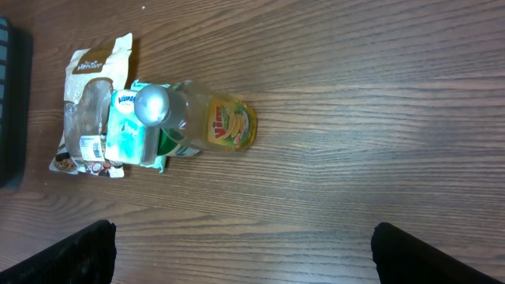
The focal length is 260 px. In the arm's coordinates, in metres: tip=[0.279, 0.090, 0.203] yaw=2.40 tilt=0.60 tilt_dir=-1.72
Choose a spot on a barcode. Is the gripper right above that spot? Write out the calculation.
Barcode: pixel (97, 151)
Spot straight below the gripper: (317, 182)
Offset right in the picture ≈ -0.317 m
Offset up in the picture ≈ 0.035 m
Picture right, in the arm's axes = (cos(yaw), sin(yaw)) = (cos(2.40), sin(2.40)) = (-0.737, 0.675)
Picture up, in the arm's axes = (-sin(yaw), cos(yaw)) = (-0.675, -0.737)
Move = offset right · picture right + offset up · picture up = -0.317 · (-0.737, 0.675) + 0.035 · (-0.675, -0.737) = (0.210, -0.240) m
New position = tip + move = (0.279, 0.090) + (0.210, -0.240) = (0.489, -0.150) m
Length of the move = √(0.210² + (-0.240)²) = 0.319 m
Lined up (within 0.02 m)? 0.319 ≥ 0.02, so no
